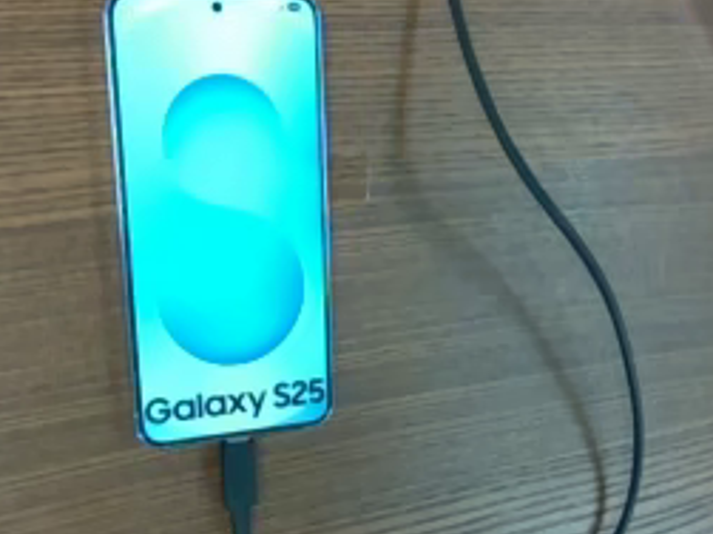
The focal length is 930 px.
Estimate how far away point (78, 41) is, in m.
0.286
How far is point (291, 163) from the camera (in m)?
0.310
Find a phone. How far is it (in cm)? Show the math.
Pixel: (211, 49)
Edge pixels: (120, 219), (324, 206)
Size in pixels = sqrt((324 - 120)^2 + (219 - 206)^2) = 204 px
Real size ≈ 6.9 cm
Depth = focal length * real size / size in pixels = 930 * 6.9 / 204 = 31.5 cm
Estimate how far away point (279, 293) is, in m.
0.315
